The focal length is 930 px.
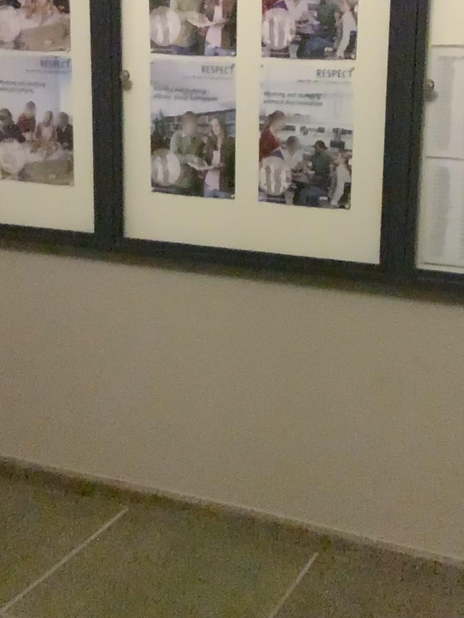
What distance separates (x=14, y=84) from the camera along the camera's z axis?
3.10 meters

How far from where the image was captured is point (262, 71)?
2696mm

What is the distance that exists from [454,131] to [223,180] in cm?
73

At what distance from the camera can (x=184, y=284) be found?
299cm

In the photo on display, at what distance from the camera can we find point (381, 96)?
8.39 ft

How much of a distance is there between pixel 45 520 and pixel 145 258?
2.93ft

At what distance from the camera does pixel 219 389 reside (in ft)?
9.94

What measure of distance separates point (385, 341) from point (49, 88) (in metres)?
1.36

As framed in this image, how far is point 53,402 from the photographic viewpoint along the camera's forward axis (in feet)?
10.9

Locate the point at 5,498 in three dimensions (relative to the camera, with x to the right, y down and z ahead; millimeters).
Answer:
(-748, 623, 3248)

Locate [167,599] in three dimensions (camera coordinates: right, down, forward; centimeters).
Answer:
(-17, 79, 269)

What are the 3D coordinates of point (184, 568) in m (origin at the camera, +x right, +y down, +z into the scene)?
(-0.13, 0.75, 2.84)

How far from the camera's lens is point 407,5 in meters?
2.43

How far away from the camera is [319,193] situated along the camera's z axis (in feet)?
8.90

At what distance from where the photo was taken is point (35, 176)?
3.15 m
